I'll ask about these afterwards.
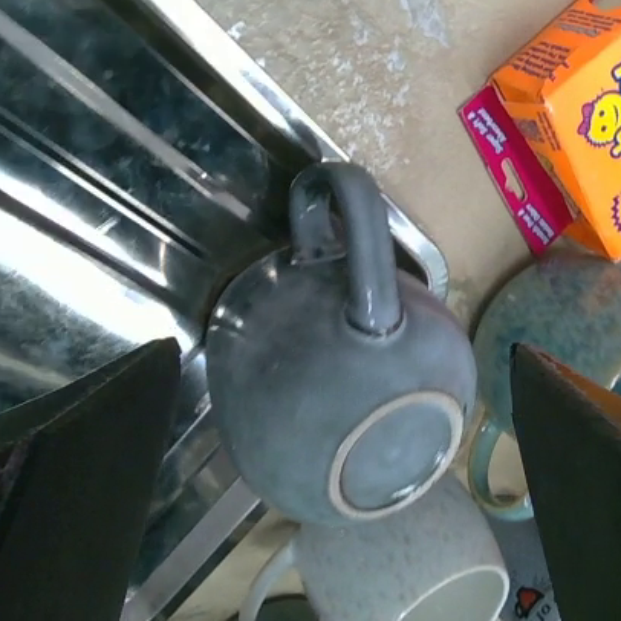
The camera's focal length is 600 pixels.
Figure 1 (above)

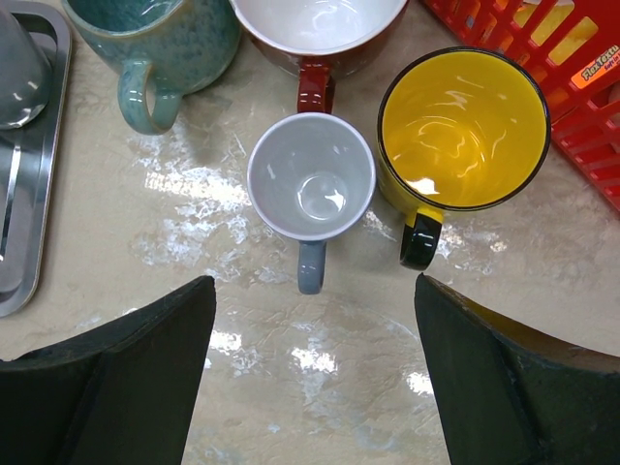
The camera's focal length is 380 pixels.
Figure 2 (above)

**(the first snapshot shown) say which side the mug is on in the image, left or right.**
right

